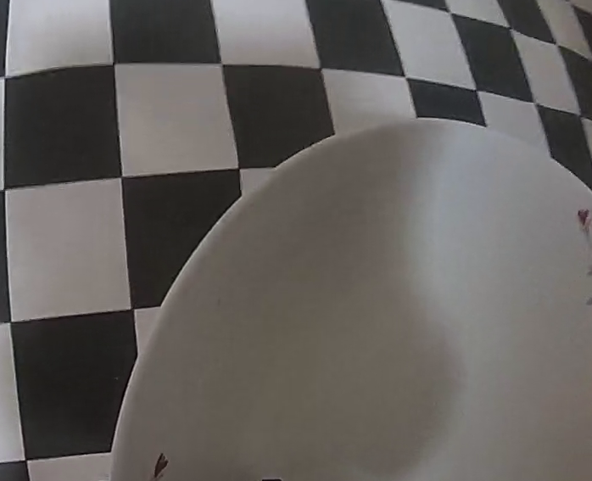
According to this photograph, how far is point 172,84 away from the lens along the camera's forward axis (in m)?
0.178

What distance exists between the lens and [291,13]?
0.204 metres

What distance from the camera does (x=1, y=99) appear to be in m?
0.157

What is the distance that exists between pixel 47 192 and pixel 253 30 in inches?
4.01

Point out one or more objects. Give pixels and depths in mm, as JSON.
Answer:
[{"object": "rose-patterned plate", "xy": [402, 394], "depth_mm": 163}]

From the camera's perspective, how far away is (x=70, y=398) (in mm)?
143

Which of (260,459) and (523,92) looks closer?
(260,459)

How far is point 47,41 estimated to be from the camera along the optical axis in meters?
0.168

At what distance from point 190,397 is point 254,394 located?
2.5 cm

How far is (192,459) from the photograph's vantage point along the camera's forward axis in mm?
115

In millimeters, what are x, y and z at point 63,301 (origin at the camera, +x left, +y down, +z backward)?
(72, 17, -149)

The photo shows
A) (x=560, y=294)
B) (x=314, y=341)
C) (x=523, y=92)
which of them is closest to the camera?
(x=314, y=341)

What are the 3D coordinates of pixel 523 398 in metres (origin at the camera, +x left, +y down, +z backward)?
(-0.087, 0.053, -0.174)

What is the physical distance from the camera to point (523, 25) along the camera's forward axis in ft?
0.845

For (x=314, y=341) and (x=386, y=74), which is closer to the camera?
(x=314, y=341)

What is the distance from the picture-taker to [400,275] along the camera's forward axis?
0.163 meters

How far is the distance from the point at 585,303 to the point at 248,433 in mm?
132

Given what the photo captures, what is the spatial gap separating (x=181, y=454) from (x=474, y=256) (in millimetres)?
113
